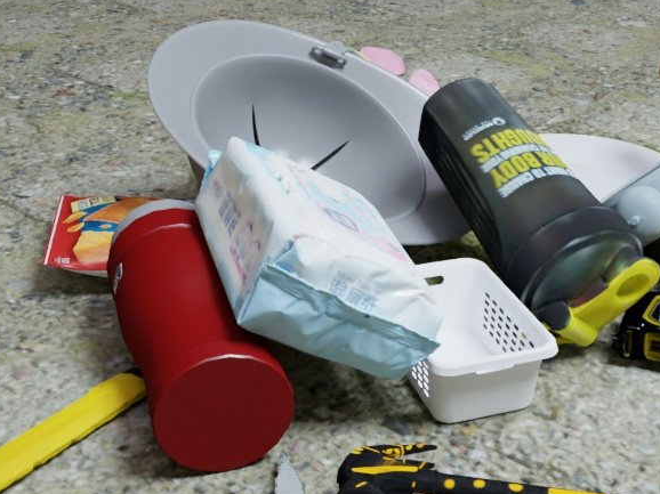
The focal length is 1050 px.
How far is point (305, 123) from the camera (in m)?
0.758
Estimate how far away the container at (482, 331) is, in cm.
66.0
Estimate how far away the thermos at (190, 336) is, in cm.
64.0
